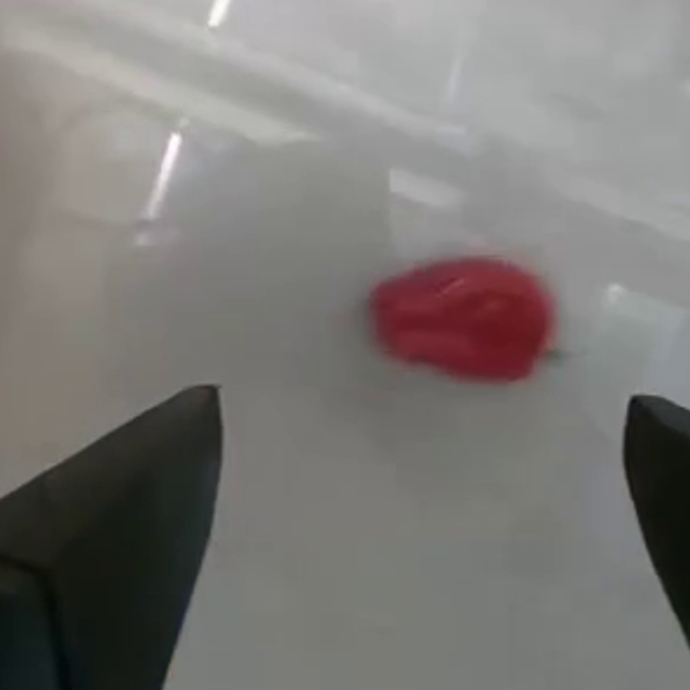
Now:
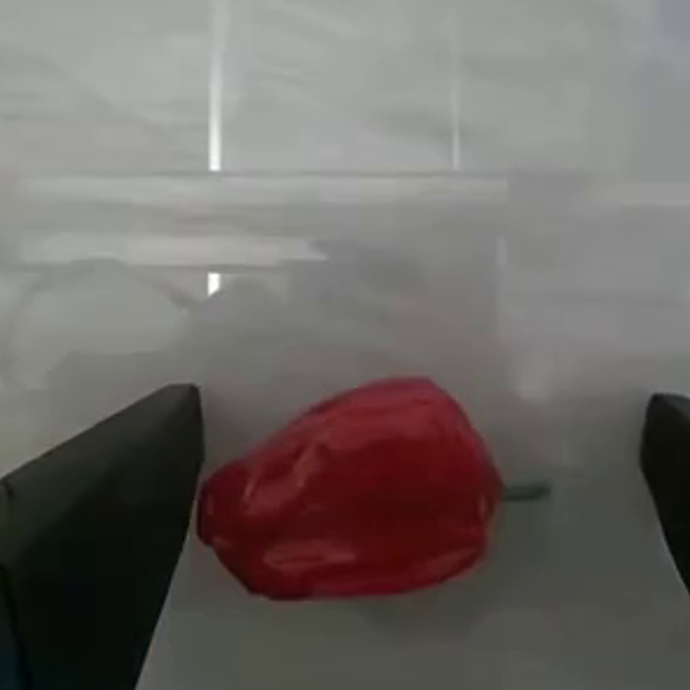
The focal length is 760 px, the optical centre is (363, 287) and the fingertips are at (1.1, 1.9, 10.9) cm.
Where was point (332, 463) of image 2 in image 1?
[472, 296]
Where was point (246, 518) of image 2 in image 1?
[401, 311]
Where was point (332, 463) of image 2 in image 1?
[472, 296]
